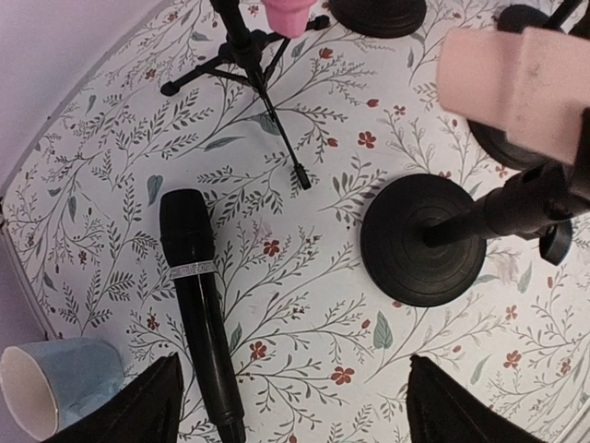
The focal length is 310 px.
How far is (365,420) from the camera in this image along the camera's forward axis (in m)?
0.233

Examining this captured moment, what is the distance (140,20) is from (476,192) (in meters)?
0.459

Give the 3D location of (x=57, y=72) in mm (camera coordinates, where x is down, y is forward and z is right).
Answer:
(-198, 315, -320)

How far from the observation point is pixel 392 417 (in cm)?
23.0

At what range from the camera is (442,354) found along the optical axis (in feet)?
0.769

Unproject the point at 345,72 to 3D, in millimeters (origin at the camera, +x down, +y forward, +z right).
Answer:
(-143, 286, 52)

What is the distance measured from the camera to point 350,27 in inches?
11.37

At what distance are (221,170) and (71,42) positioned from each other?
0.962 feet

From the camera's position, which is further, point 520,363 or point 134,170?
point 134,170

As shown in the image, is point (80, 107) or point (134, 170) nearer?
point (134, 170)

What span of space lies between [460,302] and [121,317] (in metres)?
0.322

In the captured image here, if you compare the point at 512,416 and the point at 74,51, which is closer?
the point at 512,416

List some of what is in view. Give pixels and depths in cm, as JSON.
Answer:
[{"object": "pale blue cup", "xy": [51, 388], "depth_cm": 15.9}, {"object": "black microphone", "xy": [190, 285], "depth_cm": 23.4}, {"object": "flowered table", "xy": [304, 304], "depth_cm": 25.7}, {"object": "tripod stand", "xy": [242, 64], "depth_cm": 22.5}, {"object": "pale pink microphone", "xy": [516, 78], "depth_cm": 5.1}]

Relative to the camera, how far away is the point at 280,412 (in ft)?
0.799

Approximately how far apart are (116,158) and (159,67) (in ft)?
0.383

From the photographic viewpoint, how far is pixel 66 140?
322mm

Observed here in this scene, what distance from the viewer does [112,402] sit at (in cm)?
6.1

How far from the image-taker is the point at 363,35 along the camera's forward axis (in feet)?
0.953
